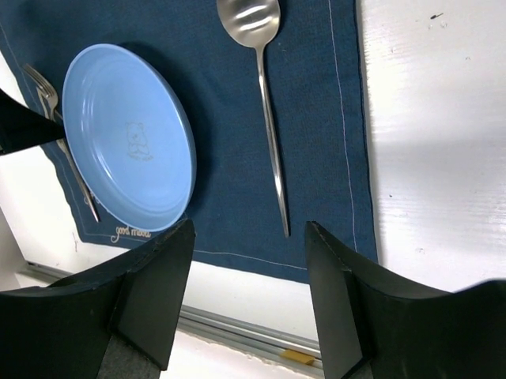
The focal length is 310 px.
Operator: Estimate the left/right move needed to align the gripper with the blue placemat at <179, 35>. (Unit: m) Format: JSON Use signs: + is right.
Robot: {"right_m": -0.066}
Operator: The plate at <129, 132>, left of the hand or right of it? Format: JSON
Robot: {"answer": "left"}
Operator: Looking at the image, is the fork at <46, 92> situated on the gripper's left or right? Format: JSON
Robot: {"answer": "left"}
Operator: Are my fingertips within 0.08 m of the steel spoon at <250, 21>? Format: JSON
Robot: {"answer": false}
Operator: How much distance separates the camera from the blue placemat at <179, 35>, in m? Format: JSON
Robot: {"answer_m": 0.271}
